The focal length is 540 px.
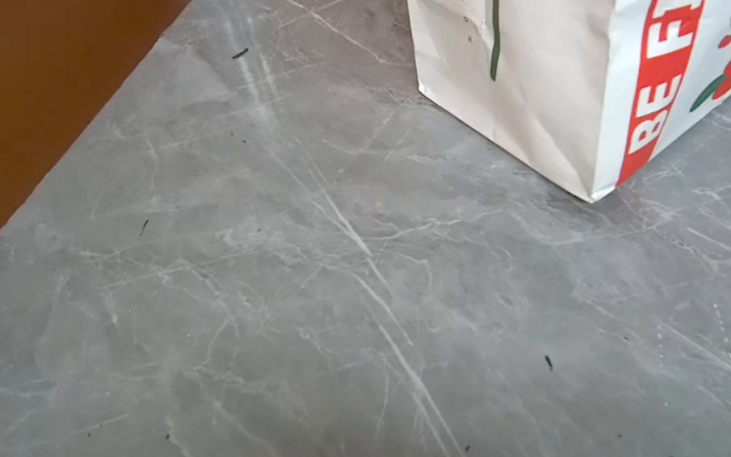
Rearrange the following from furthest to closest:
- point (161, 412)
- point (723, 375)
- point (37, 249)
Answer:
point (37, 249)
point (161, 412)
point (723, 375)

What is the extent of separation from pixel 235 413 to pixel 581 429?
0.113 metres

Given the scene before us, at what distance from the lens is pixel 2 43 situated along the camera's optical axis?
31.6 cm

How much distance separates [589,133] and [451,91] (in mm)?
80

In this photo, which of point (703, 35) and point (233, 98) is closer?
point (703, 35)

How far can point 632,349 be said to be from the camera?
0.176 metres

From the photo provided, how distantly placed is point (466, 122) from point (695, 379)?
140mm

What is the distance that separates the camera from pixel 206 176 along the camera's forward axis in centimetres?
27.2

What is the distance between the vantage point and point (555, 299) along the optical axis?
192 mm

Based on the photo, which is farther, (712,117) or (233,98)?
(233,98)

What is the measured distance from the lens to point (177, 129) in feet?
0.988

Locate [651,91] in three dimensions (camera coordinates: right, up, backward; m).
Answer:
(0.099, 0.044, -0.180)

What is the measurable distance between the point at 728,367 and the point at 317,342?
13.6cm

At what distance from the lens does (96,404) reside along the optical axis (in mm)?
205

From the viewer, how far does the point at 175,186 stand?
0.271m

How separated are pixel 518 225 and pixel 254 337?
0.363 ft

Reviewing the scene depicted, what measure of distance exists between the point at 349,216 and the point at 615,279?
0.110m

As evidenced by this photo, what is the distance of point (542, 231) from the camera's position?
0.213m

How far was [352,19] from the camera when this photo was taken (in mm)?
339

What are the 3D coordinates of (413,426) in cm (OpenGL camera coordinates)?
(1.6, -5.9, -17.5)

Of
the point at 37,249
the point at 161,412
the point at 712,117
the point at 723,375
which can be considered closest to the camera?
the point at 723,375

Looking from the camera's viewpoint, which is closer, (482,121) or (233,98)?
(482,121)

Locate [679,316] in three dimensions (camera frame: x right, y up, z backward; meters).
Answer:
(0.106, -0.028, -0.179)
